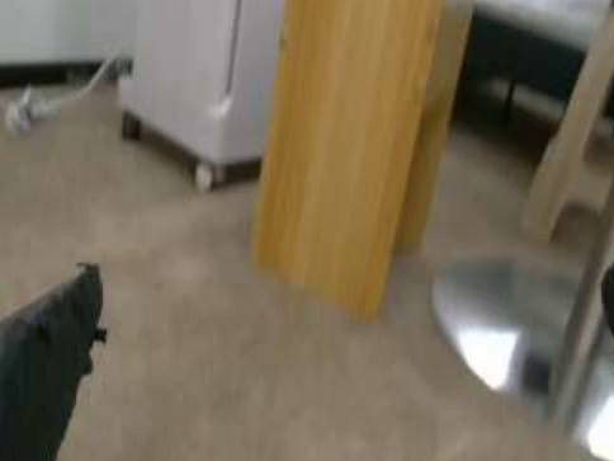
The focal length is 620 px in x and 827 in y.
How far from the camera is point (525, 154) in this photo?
223.1 centimetres

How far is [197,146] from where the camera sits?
126.2 cm

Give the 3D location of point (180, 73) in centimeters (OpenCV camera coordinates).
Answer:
(-25.3, -23.7, 126.7)

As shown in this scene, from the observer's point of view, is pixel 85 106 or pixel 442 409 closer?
pixel 442 409

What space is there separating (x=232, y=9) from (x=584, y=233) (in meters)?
1.04

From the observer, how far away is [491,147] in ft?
7.20

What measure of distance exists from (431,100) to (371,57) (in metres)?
0.17

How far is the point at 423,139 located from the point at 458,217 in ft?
1.35

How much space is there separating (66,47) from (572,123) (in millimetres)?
1277

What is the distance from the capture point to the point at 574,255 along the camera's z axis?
4.865ft

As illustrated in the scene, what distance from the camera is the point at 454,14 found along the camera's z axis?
0.97 m

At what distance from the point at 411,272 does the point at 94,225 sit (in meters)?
0.59

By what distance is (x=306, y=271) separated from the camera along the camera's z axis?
1023mm

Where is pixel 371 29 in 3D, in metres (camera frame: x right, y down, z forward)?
(0.095, -0.217, 0.915)

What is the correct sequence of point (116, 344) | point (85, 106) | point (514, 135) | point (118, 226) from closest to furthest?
point (116, 344) → point (118, 226) → point (85, 106) → point (514, 135)

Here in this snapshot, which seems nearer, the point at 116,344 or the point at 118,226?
the point at 116,344

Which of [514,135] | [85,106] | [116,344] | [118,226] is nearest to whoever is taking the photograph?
[116,344]

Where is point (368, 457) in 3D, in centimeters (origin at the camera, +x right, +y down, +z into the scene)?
(7.6, 20.8, 74.0)

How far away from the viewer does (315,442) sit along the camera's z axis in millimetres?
739

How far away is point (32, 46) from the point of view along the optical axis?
1.54m

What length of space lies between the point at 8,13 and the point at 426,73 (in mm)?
1060

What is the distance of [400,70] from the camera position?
90.8 centimetres

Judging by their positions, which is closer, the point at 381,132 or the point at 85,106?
the point at 381,132
